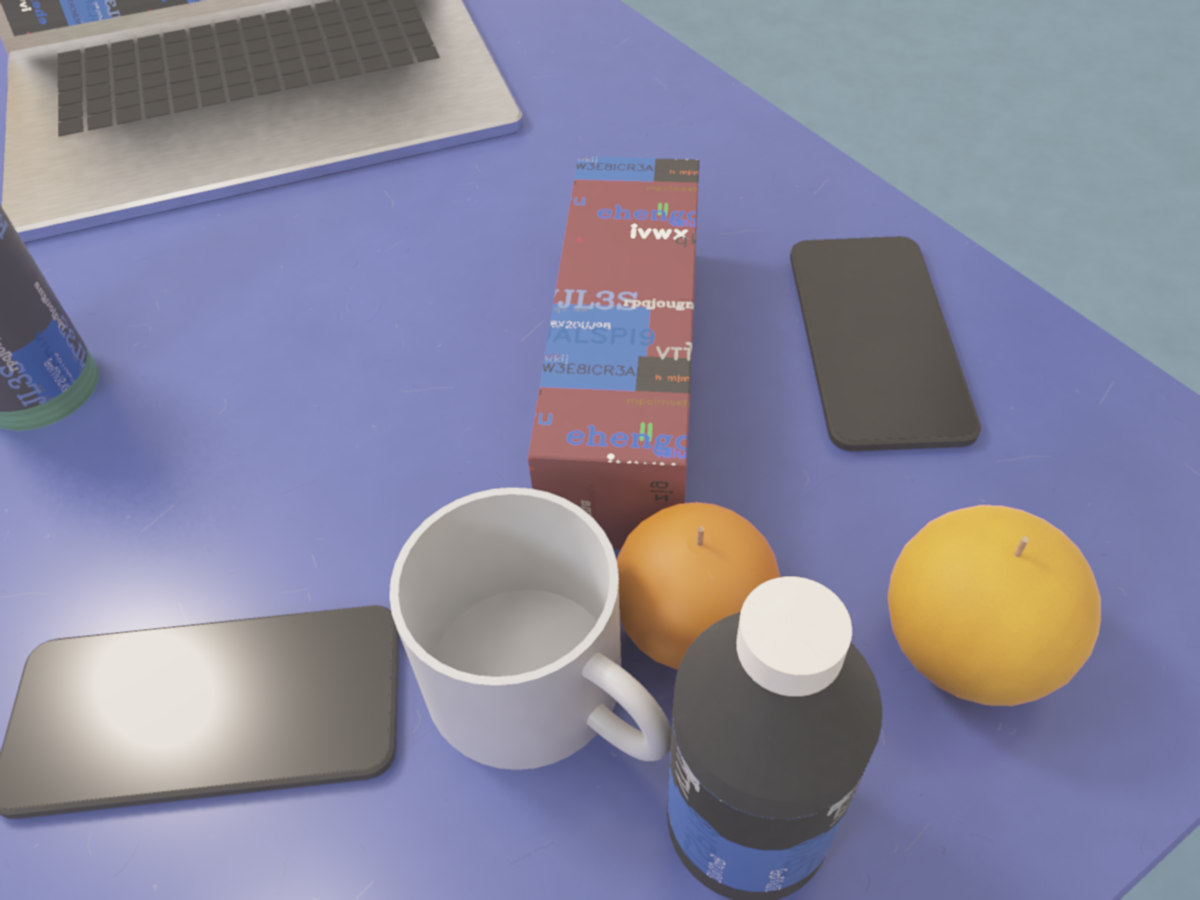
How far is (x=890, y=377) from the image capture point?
52.6 centimetres

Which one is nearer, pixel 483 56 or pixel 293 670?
pixel 293 670

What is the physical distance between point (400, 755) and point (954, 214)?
1.449 meters

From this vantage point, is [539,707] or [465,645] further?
[465,645]

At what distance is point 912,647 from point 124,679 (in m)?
0.328

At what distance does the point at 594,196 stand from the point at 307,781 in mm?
316

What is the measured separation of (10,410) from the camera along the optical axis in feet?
1.706

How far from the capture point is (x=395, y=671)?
1.417ft

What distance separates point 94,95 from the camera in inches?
27.89

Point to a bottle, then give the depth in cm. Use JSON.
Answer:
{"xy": [769, 741], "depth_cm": 28.7}

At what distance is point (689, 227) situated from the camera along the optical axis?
514mm

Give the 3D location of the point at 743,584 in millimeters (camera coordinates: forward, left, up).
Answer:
(394, -56, -52)

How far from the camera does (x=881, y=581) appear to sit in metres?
0.460

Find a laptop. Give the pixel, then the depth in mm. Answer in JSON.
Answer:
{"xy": [227, 99], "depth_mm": 702}

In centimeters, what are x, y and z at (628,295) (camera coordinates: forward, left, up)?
(48.4, -1.4, 7.4)

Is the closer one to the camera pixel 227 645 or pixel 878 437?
pixel 227 645

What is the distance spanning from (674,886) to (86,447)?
36.6 centimetres

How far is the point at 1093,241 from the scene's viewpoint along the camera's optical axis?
1.561 m

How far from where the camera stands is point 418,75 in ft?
2.341
